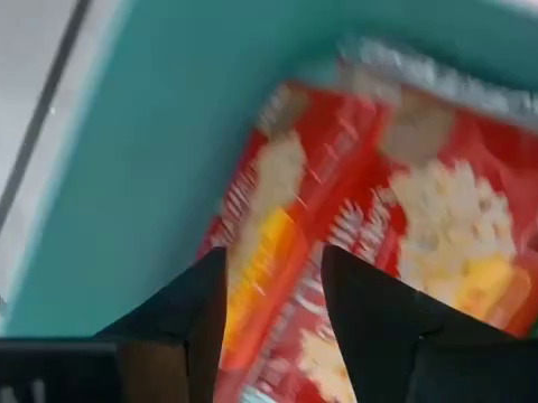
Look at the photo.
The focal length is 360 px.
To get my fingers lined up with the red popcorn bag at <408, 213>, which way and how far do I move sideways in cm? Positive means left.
-5.2
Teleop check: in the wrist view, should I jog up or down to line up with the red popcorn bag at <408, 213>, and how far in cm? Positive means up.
+0.6
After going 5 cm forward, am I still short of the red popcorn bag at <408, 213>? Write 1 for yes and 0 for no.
0
